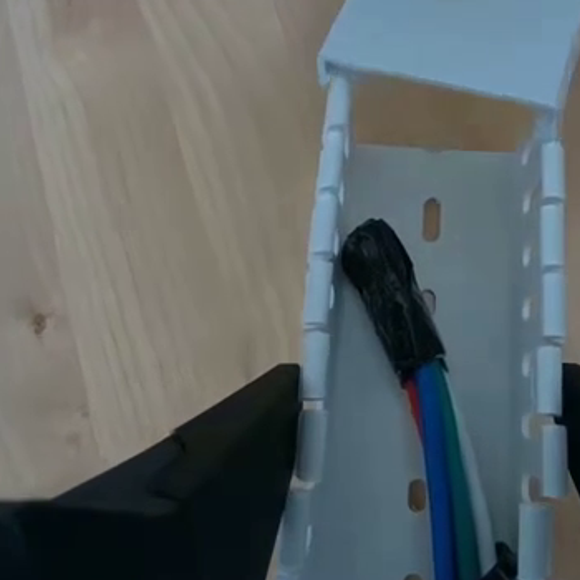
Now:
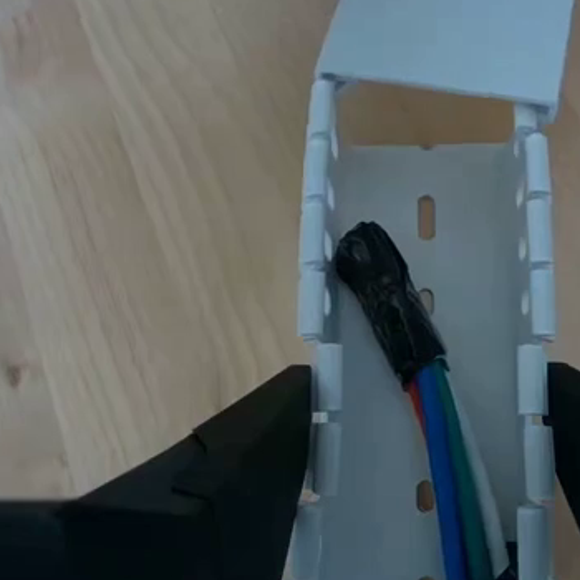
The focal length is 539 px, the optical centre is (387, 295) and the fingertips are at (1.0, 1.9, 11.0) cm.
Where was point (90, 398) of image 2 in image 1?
[116, 352]
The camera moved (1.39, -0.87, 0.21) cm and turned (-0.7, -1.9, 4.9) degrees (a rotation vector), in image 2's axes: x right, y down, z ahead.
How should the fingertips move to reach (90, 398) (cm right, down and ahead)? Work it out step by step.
In image 1: (116, 352)
Lens distortion: small
Corrected for the turn = (116, 352) rotated by (0.7, 1.9, -4.9) degrees = (144, 366)
Shift in x = 144 - 90 = 54 px
Pixels from centre = 144 - 387 = -243 px
Depth = (focal length * move right - pixels from centre * move ahead) / shift = (539 * 1.39 - (-243) * 0.21) / 54 = (749.21 - (-51.03)) / 54 = 800.24 / 54 = 14.8 cm
Right of the camera = (x - centre x) * depth / focal length = (90 - 387) * 14.8 / 539 = -8.2 cm
Down from the camera = (y - centre y) * depth / focal length = (398 - 295) * 14.8 / 539 = 2.8 cm
From the fingertips = (right, down, depth) - fingertips = (-8.2, 2.8, 14.8) - (1.0, 1.9, 11.0) = (-9.2, 0.9, 3.8) cm
Between the fingers? no
